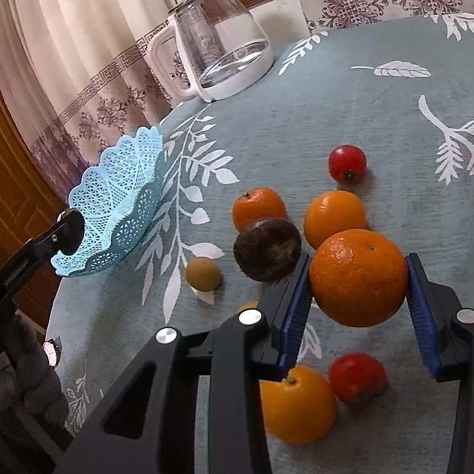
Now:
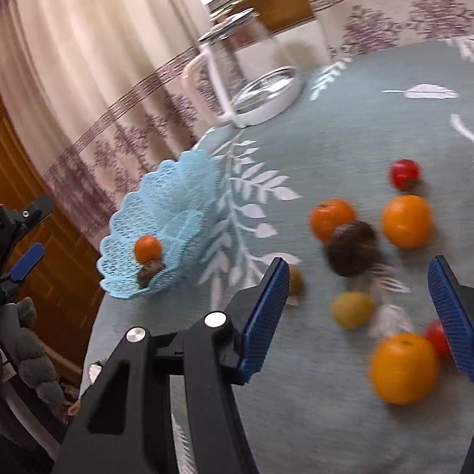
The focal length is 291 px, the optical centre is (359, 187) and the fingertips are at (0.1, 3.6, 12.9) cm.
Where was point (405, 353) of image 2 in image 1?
[291, 393]
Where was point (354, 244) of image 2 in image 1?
[263, 245]
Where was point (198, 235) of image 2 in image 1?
[131, 216]
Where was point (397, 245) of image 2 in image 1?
[317, 250]
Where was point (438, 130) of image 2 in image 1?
[399, 112]
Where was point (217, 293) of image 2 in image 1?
[149, 281]
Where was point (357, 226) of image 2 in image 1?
[271, 224]
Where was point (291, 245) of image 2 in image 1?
[219, 235]
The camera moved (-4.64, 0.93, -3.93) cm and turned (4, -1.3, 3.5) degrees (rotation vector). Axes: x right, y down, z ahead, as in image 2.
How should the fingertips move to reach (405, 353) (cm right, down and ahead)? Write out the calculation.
Match in image 1: (291, 393)
Lens distortion: too large to triangulate
Depth by eye ≈ 12.9 cm
Right of the camera ≈ 2.3 cm
Down from the camera ≈ 8.5 cm
Offset = (right, down, depth) - fingertips = (2.3, 8.5, 12.9) - (0.1, 3.6, 12.9) = (2.2, 4.9, 0.0) cm
Between the fingers? no
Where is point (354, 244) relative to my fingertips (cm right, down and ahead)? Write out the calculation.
Match in image 1: (263, 245)
Lens distortion: small
Without the rotation = (263, 245) rotated by (-4, 1.3, -3.5) degrees = (273, 272)
Shift in x = 273 - 354 = -81 px
Pixels from centre = 273 - 359 = -86 px
Depth = (focal length · move right - pixels from centre · move ahead) / shift = (291 · (-4.64) - (-86) · (-3.93)) / (-81) = (-1350.24 - 337.98) / (-81) = -1688.22 / (-81) = 20.8 cm
Right of the camera = (x - centre x) · depth / focal length = (354 - 359) · 20.8 / 291 = -0.4 cm
Down from the camera = (y - centre y) · depth / focal length = (244 - 187) · 20.8 / 291 = 4.1 cm
Offset = (right, down, depth) - fingertips = (-0.4, 4.1, 20.8) - (0.1, 3.6, 12.9) = (-0.5, 0.5, 7.9) cm
Between the fingers? no
